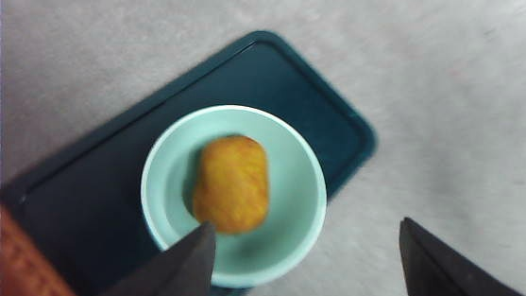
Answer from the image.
> I'm wondering whether the golden oval fruit is less wide than 100 mm. True or false?
True
> Say the depth of the golden oval fruit. Report lengths in millimeters.
The scene depth at the golden oval fruit is 301 mm.
